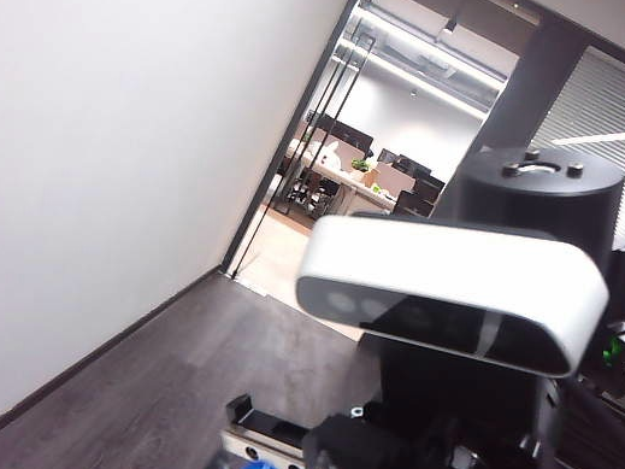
Q1. Depth of the spot at pixel (597, 35) from the viewer? No need to be exact.
A1. 3.1 meters

Q2. How far do you reckon the spot at pixel (182, 200) is from the spot at pixel (597, 35)? No need to be exact.
A2. 2.6 meters

Q3. I want to know how far the spot at pixel (195, 253) is from the camera. No need to be exact.
A3. 2.6 meters

Q4. Give me the direct distance from the spot at pixel (543, 191) to the spot at pixel (143, 206). No need to be exact.
A4. 1.7 meters

Q5. What's the depth of the spot at pixel (143, 206) in this frame? No need to be exact.
A5. 1.8 meters

Q6. Compare the depth of the spot at pixel (182, 200) and the spot at pixel (314, 31); which is closer to the camera?
A6. the spot at pixel (182, 200)

Q7. What's the depth to the spot at pixel (135, 393)? No need to be exact.
A7. 2.0 meters

Q8. how far away is the spot at pixel (543, 191) from the camera in this shot
No need to be exact.
A8. 0.2 meters

